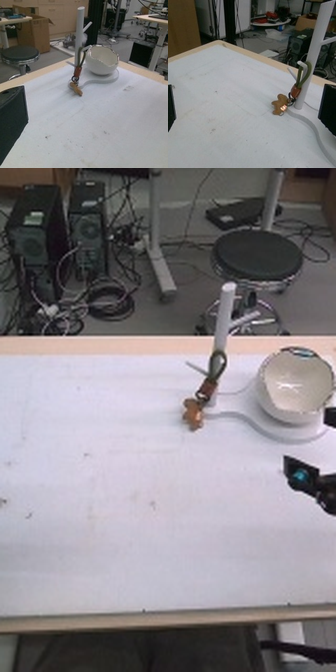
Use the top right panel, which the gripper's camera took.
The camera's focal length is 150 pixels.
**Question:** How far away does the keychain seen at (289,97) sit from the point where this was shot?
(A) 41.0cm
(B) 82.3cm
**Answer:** (A)

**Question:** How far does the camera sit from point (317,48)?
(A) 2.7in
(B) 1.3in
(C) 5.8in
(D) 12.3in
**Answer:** (D)

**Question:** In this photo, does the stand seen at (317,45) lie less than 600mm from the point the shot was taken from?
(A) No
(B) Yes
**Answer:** (B)

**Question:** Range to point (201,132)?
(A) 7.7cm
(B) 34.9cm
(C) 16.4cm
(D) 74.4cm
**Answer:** (B)

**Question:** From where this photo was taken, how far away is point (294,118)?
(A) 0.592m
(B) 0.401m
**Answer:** (B)

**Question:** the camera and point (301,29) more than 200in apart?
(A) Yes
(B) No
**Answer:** (B)

